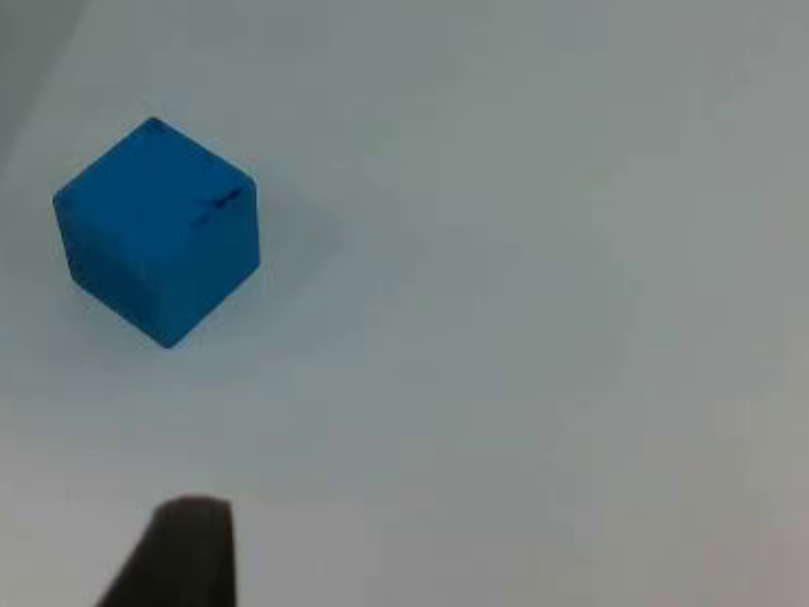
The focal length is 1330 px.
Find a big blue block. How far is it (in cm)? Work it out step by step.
Pixel: (158, 228)
Edge pixels: (99, 160), (224, 296)
Span in pixels = √((224 - 99)² + (296 - 160)²) = 185 px
True span ≈ 6.5 cm
Distance = focal length · true span / span in pixels = 1330 · 6.5 / 185 = 46.7 cm
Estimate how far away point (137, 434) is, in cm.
44.6
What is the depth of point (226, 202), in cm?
44.6
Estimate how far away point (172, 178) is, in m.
0.452
